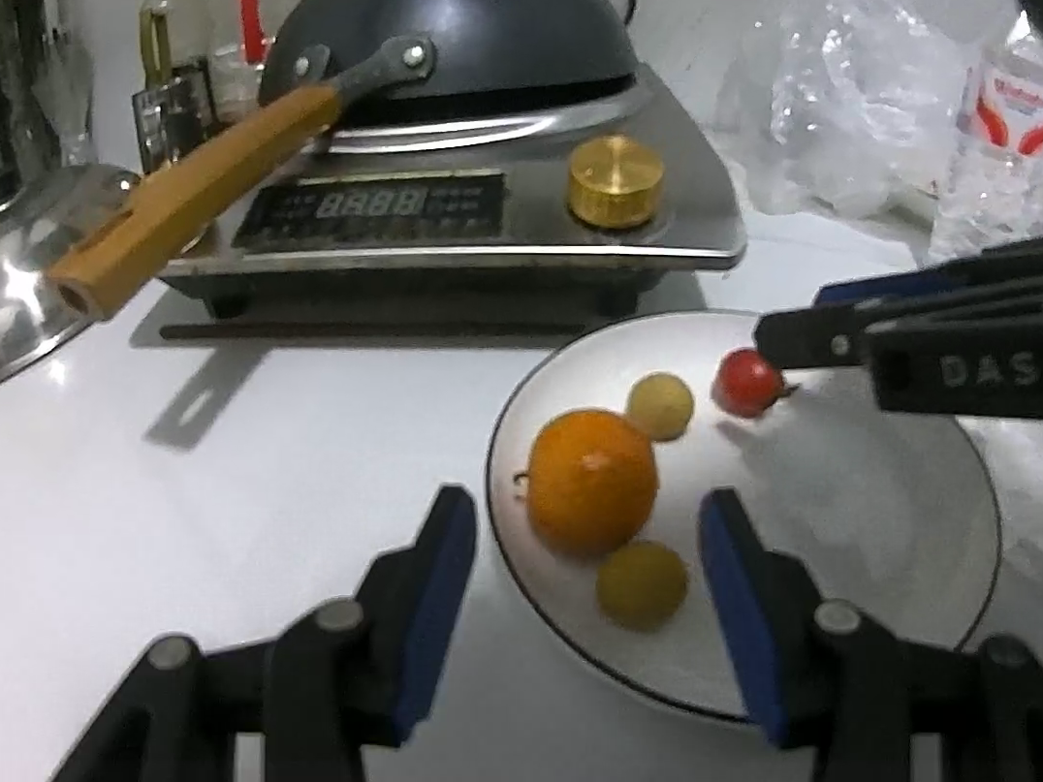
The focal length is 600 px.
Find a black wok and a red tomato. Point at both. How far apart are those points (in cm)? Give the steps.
Black wok: at (452, 21), depth ≈ 31.2 cm
Red tomato: at (747, 385), depth ≈ 22.5 cm
Difference across the image ≈ 25.6 cm
Depth difference = 31.2 - 22.5 = 8.7 cm
Straight-line distance = √(difference across the image² + depth difference²) = √(25.6² + 8.7²) = 27.0 cm
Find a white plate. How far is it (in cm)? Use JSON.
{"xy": [888, 506], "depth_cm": 19.8}
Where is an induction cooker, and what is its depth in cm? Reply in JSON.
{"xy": [452, 215], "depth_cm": 24.4}
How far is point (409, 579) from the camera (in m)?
0.09
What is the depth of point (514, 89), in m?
0.33
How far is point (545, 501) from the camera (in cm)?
16.1
